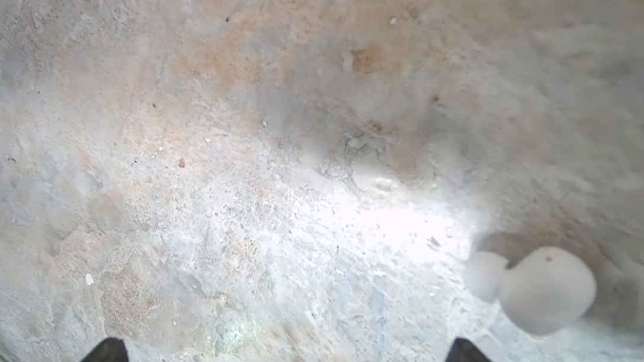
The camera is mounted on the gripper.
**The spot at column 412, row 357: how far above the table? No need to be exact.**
roughly 0.00 m

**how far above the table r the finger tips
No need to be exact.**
roughly 0.05 m

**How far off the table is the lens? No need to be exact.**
roughly 0.11 m

